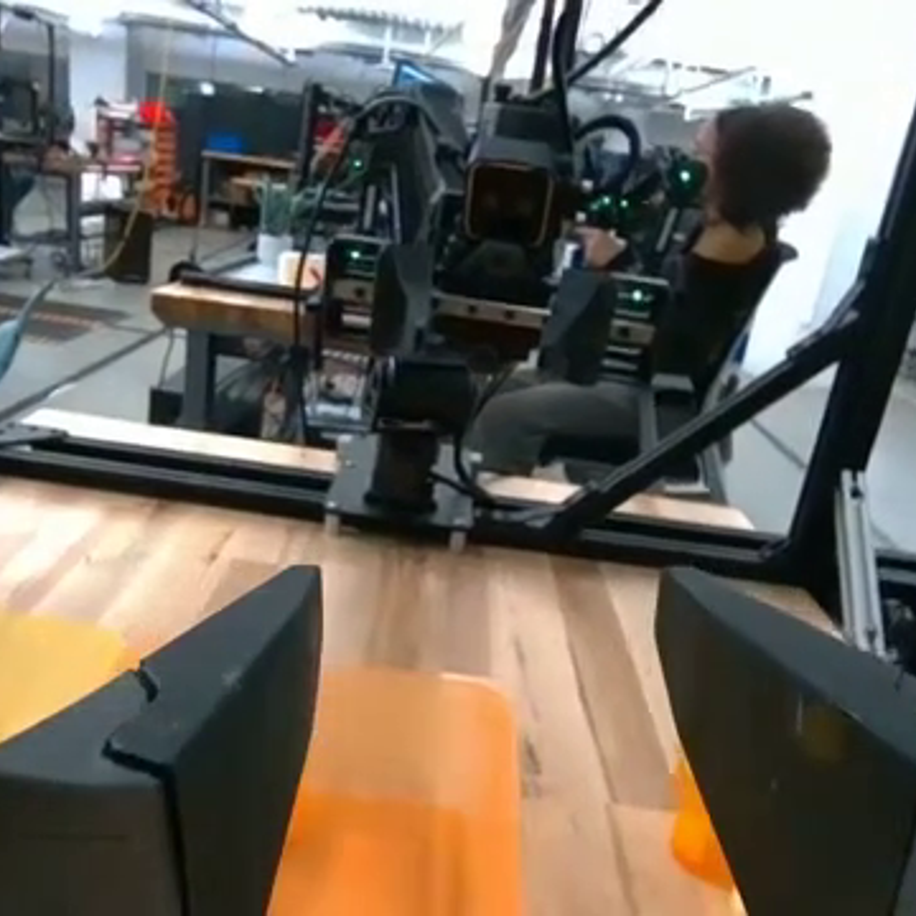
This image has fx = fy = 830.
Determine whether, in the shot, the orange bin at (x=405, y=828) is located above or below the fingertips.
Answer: Below
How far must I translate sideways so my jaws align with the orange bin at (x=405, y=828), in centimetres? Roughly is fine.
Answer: Left by 2 centimetres
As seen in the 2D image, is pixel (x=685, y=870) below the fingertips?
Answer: Yes
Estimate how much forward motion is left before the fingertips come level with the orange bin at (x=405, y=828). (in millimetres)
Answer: 226 millimetres
